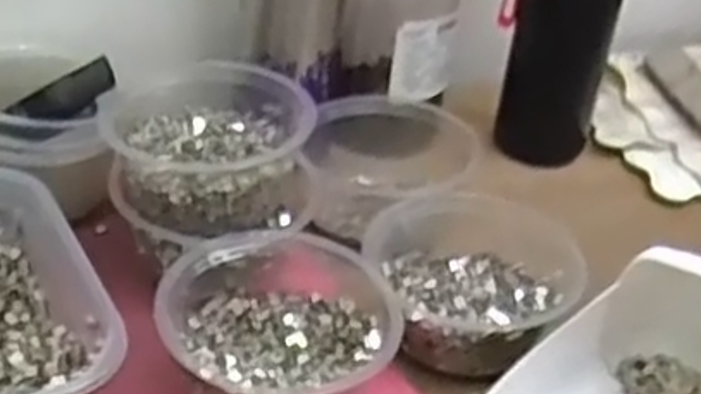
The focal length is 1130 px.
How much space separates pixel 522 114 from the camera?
80.3 cm

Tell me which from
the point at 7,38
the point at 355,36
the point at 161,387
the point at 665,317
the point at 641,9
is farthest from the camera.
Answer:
the point at 641,9

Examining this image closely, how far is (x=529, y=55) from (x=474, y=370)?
26.3 centimetres

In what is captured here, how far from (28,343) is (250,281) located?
0.422 ft

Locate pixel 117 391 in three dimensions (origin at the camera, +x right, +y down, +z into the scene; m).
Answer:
(-0.116, 0.098, 0.560)

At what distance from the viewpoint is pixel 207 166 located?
590 mm

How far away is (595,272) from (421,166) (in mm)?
133

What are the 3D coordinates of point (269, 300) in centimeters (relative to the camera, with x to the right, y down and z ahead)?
(-4.3, 5.5, 59.9)

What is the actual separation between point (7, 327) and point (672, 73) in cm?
53.5

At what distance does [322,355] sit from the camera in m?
0.56

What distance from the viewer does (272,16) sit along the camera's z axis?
0.70 metres

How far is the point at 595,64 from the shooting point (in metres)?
0.77

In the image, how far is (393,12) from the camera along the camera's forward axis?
0.76 meters

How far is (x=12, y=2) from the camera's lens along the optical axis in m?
0.68

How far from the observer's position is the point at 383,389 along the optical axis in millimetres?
590

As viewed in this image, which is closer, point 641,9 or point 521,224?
point 521,224

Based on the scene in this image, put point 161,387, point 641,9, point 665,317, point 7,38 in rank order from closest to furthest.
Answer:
1. point 161,387
2. point 665,317
3. point 7,38
4. point 641,9

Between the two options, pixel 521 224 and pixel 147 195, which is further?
pixel 521 224

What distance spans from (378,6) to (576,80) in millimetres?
143

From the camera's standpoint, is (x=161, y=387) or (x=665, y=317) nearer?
(x=161, y=387)

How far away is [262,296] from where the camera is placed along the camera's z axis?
1.966 ft

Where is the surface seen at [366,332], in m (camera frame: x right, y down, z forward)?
(0.007, 0.067, 0.563)

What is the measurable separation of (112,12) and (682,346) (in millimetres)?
389
